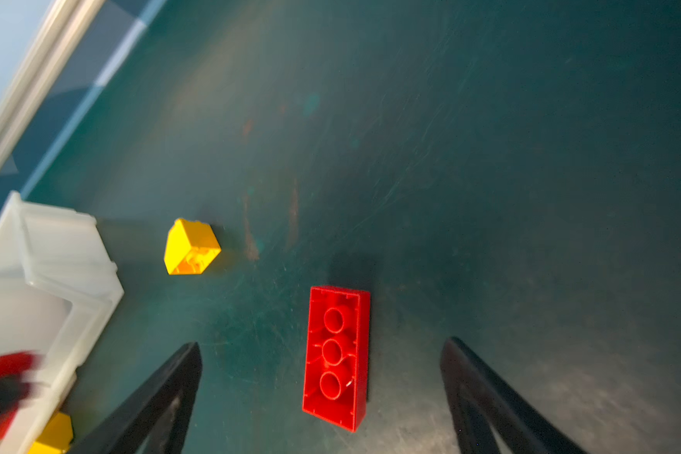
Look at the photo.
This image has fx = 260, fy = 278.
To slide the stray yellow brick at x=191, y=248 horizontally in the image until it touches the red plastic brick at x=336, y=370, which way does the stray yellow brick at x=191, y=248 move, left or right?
right
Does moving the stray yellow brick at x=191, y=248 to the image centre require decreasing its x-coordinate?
no
